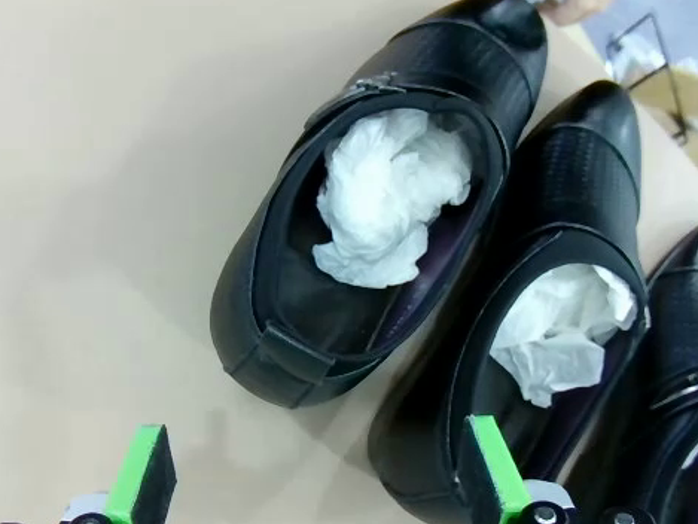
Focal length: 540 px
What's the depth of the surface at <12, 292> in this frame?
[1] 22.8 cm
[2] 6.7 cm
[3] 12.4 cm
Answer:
[1] 22.8 cm
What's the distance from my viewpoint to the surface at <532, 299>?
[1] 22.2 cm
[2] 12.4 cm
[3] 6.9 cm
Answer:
[1] 22.2 cm
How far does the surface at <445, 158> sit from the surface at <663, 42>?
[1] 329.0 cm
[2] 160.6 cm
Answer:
[2] 160.6 cm
